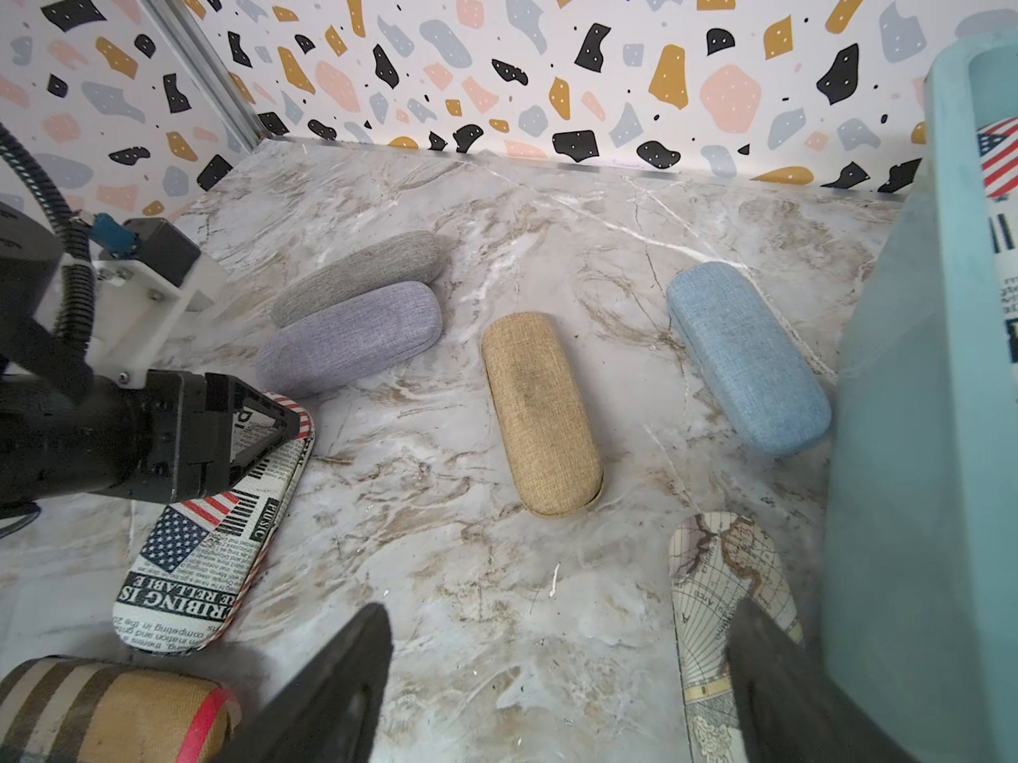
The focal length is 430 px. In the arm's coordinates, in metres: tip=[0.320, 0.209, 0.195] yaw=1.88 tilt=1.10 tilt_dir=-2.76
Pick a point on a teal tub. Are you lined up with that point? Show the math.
Teal tub: at (923, 530)
Spot straight below the gripper: (606, 682)
Offset right in the image ≈ 0.109 m
Offset up in the image ≈ 0.030 m
Image right, in the arm's axes = (cos(yaw), sin(yaw)) = (cos(1.88), sin(1.88)) = (-0.304, 0.953)
Image up, in the arm's axes = (-sin(yaw), cos(yaw)) = (-0.953, -0.304)
Move = offset right × image right + offset up × image up = 0.109 × (-0.304, 0.953) + 0.030 × (-0.953, -0.304) = (-0.062, 0.095) m
Target = tip + move = (0.320, 0.209) + (-0.062, 0.095) = (0.258, 0.304) m
Length of the move = √((-0.062)² + 0.095²) = 0.113 m
Lined up (within 0.02 m)? 0.113 ≥ 0.02, so no
